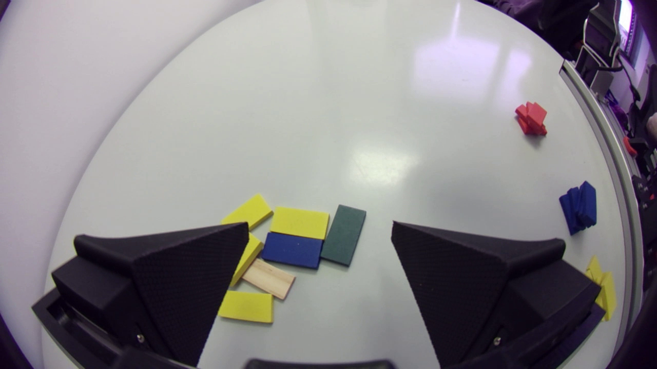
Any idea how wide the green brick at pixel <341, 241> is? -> About 21 mm.
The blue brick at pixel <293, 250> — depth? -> About 156 mm.
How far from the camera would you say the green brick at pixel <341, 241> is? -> About 155 mm.
